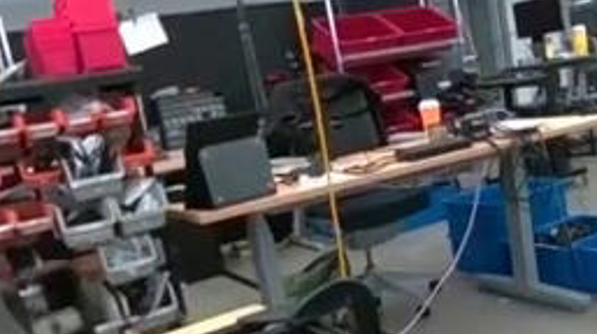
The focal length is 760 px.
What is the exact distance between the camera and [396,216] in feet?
9.857

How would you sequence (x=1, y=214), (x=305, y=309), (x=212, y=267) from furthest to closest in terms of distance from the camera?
(x=212, y=267)
(x=1, y=214)
(x=305, y=309)

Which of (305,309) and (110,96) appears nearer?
(305,309)

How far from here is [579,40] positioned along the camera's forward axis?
17.338 ft

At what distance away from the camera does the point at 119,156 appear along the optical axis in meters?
2.262

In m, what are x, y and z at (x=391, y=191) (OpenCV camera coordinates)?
(0.383, 0.101, 3.036)

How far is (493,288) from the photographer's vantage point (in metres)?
3.219

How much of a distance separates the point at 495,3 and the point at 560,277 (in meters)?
2.968

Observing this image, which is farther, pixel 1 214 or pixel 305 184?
pixel 305 184

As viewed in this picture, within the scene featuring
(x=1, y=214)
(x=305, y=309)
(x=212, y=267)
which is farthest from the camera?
(x=212, y=267)

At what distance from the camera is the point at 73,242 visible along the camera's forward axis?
216.3cm

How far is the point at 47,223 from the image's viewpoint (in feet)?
7.165

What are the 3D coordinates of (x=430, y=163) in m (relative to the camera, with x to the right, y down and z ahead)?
(0.459, -0.010, 2.563)

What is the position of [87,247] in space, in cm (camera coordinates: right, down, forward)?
(-57.8, 23.0, 218.4)

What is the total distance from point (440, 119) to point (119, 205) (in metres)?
1.510

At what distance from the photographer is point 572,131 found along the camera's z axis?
9.271ft

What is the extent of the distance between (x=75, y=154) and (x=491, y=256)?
1.912m

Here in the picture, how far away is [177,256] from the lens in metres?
2.349

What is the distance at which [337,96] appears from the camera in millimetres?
3301

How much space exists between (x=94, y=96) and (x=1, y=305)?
2.002 m

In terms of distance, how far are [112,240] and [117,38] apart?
1.916ft

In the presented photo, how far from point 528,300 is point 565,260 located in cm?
23.1
